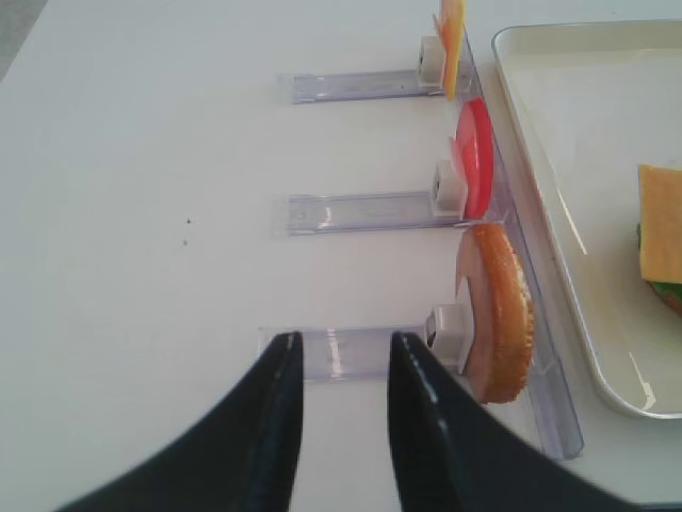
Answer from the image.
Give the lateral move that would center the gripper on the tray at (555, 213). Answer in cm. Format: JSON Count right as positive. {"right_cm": 16.1}
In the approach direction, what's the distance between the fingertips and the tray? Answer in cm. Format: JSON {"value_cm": 26.6}
